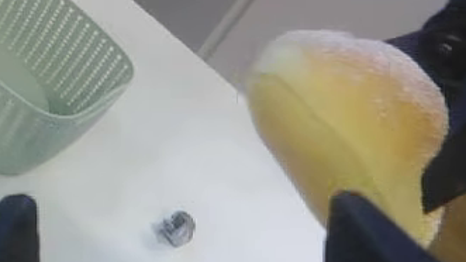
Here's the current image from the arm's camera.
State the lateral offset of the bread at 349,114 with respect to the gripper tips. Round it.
Estimate: 2 in to the right.
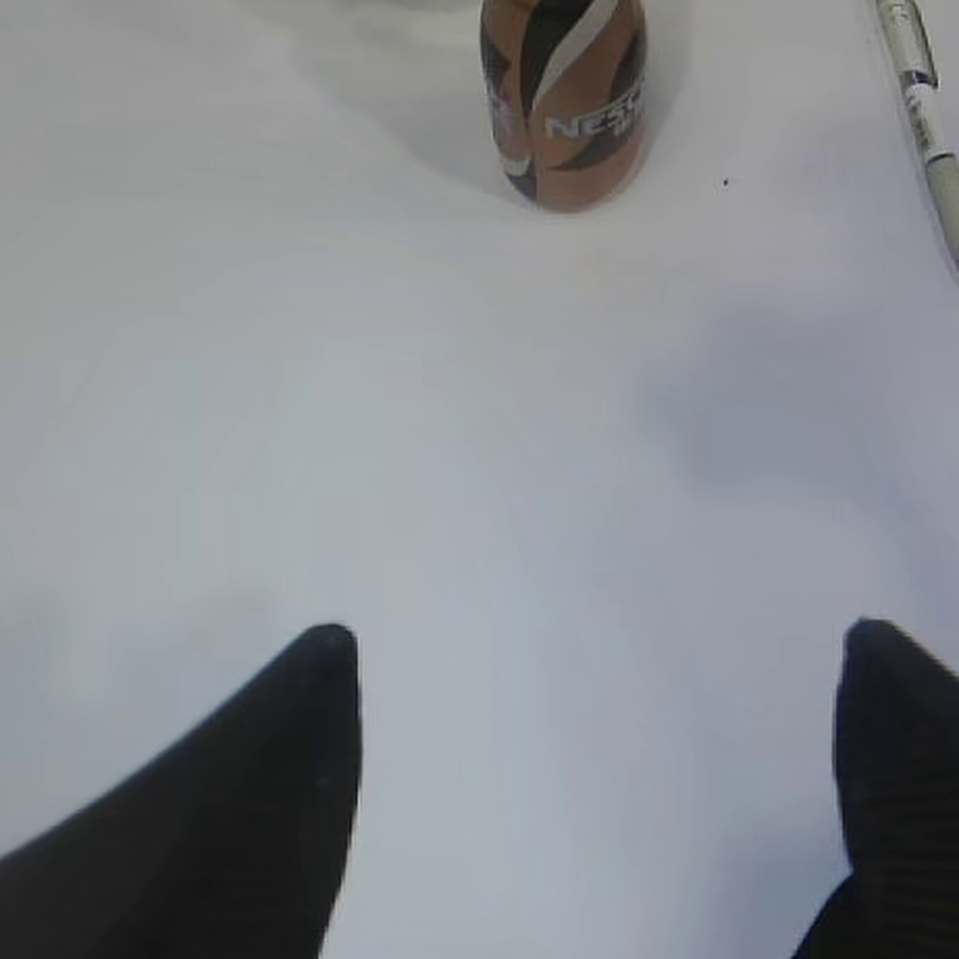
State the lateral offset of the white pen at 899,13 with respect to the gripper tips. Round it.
Estimate: 5 in to the right.
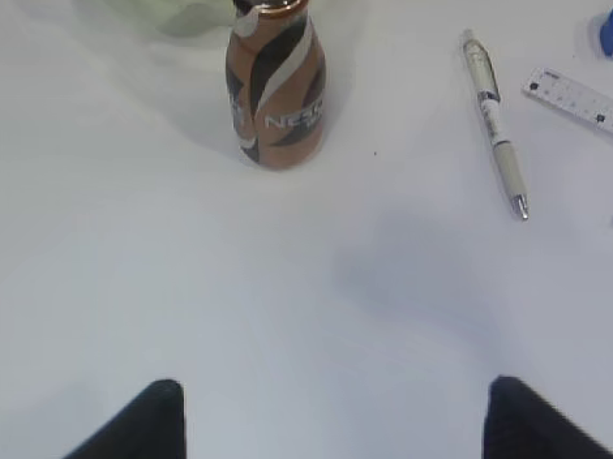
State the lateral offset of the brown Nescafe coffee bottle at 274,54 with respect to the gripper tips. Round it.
Estimate: 1 in to the left.
